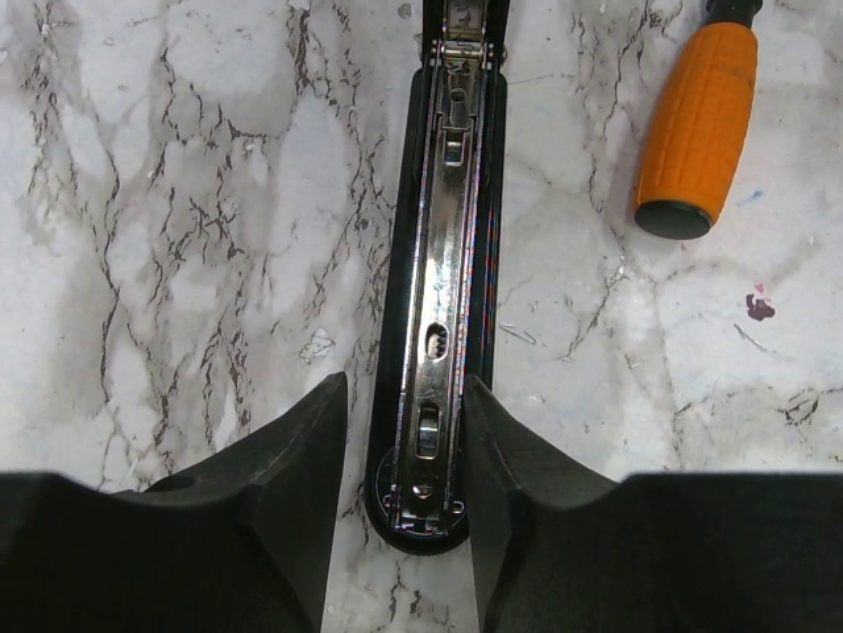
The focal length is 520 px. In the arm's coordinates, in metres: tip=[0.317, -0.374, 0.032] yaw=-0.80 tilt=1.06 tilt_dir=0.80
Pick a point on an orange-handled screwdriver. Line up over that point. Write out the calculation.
Orange-handled screwdriver: pixel (701, 121)
Spot straight below the gripper: (402, 388)
Offset right in the picture ≈ 0.086 m
Offset up in the picture ≈ 0.076 m
Picture right, in the arm's axes = (cos(yaw), sin(yaw)) = (cos(-0.80), sin(-0.80)) = (0.697, -0.717)
Picture up, in the arm's axes = (-sin(yaw), cos(yaw)) = (0.717, 0.697)
Move = offset right × picture right + offset up × picture up = 0.086 × (0.697, -0.717) + 0.076 × (0.717, 0.697) = (0.114, -0.009) m
Target = tip + move = (0.317, -0.374) + (0.114, -0.009) = (0.431, -0.383) m
Length of the move = √(0.114² + (-0.009)²) = 0.114 m
Lined up before the move (within 0.02 m)? 0.114 ≥ 0.02, so no
